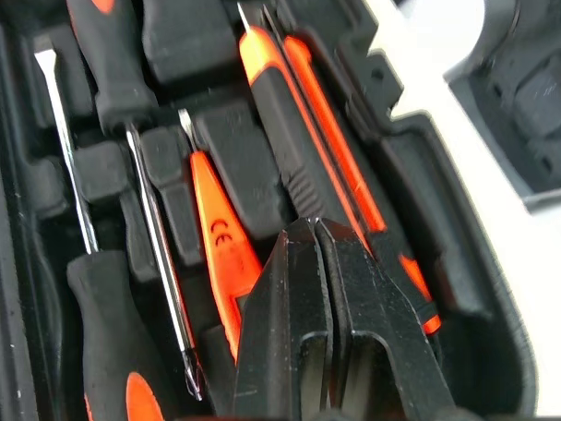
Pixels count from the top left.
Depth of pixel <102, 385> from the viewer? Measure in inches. 4.0 inches from the camera.
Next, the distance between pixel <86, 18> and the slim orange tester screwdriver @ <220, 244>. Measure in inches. The distance is about 4.0 inches.
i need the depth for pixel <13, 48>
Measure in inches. It's about 5.6 inches away.
